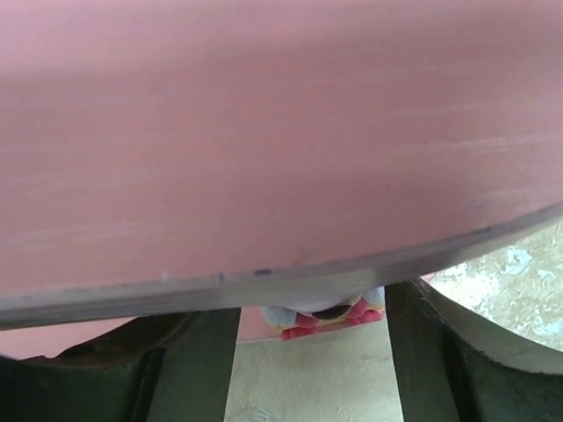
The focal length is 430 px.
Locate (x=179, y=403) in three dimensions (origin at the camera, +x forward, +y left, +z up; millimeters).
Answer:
(85, 20, -38)

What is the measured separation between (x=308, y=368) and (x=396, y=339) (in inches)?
3.87

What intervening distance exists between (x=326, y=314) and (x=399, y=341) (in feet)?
0.139

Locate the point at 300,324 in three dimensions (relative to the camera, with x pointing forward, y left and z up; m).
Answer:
(0.165, -0.007, -0.044)

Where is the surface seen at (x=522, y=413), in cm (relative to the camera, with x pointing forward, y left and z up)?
(5.0, -3.0, -2.5)

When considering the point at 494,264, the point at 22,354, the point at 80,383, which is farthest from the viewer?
the point at 494,264

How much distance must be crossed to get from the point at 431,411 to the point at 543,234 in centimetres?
17.8

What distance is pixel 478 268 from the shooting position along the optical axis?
0.727ft

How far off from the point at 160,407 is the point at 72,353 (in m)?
0.018

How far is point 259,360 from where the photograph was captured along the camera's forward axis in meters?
0.216

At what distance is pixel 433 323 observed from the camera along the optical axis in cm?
8.8

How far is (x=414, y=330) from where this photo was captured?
102 millimetres

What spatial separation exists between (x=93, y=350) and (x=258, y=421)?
0.154 m

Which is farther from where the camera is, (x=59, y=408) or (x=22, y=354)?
(x=22, y=354)

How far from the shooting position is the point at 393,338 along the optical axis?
133mm

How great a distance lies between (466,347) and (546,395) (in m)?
0.029

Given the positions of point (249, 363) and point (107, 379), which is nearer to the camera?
point (107, 379)

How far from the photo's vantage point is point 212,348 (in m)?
0.109

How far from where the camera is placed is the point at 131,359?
68mm

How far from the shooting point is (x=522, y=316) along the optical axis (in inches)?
8.34

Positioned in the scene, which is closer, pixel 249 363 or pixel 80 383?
pixel 80 383

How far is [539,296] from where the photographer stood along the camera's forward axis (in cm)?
21.4

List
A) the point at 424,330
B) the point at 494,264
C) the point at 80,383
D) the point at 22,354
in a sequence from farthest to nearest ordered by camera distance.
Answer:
the point at 494,264, the point at 22,354, the point at 424,330, the point at 80,383
